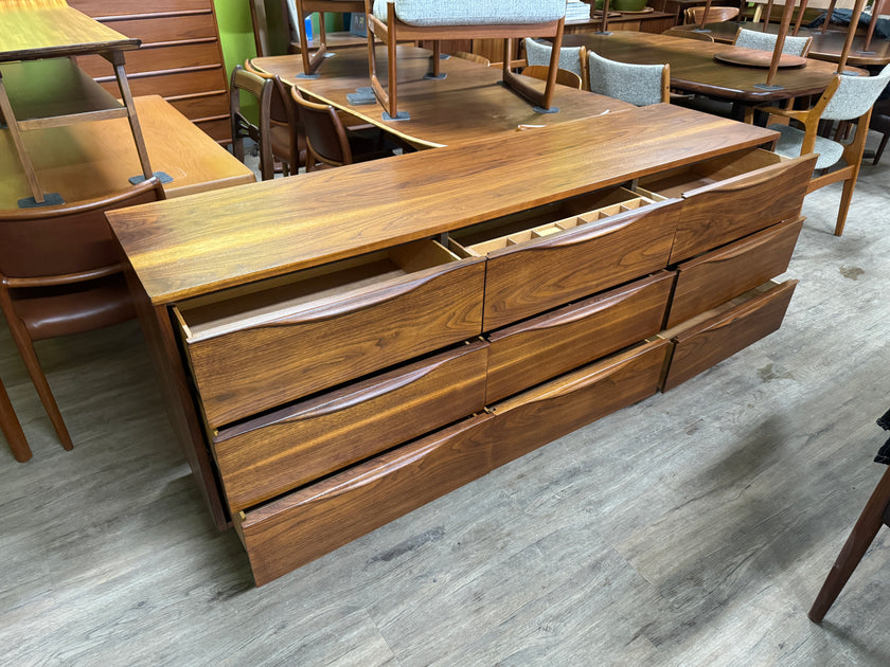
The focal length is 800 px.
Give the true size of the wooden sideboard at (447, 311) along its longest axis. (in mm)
Roughly 1807 mm.
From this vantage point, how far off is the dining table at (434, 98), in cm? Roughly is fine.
Roughly 300 cm.
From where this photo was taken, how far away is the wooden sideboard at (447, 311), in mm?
Roughly 2042 mm.
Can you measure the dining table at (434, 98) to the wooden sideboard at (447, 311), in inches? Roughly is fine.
Roughly 50 in.
